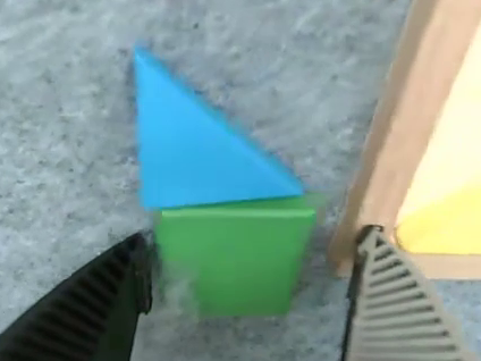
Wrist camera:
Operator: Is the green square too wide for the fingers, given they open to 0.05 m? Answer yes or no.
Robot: No
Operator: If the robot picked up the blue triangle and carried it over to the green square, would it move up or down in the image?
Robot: down
